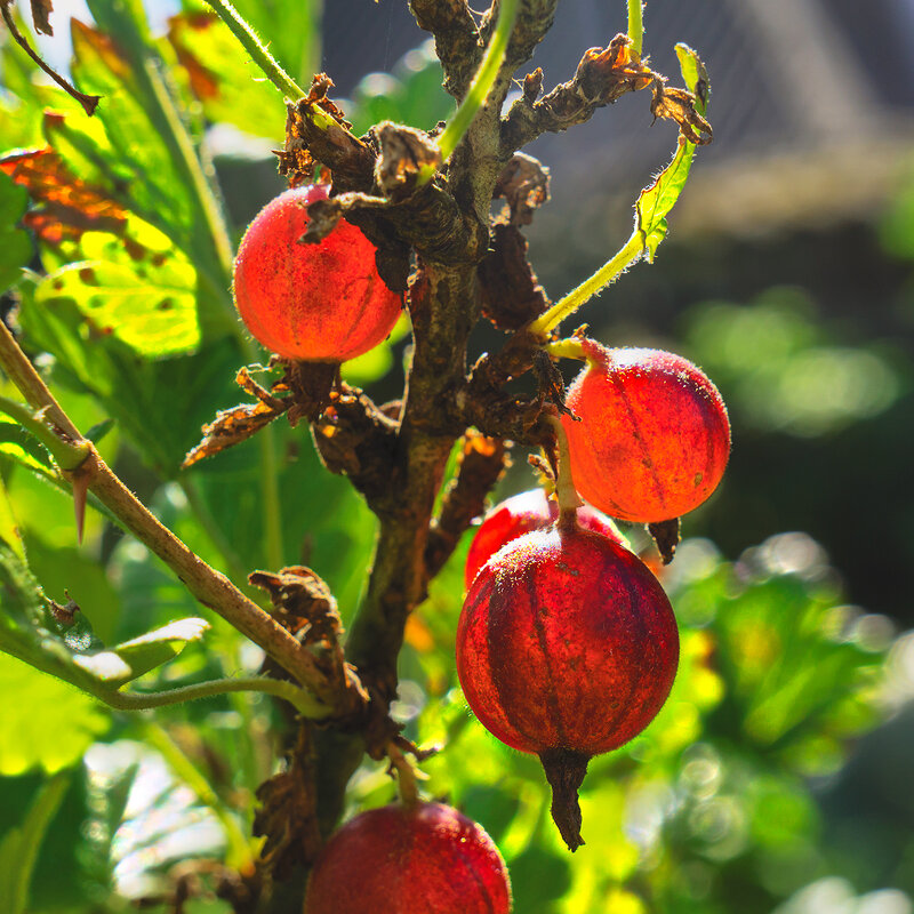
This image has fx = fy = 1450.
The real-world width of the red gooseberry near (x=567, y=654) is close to 1.7 cm.
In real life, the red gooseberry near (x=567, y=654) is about 2.5 cm long.
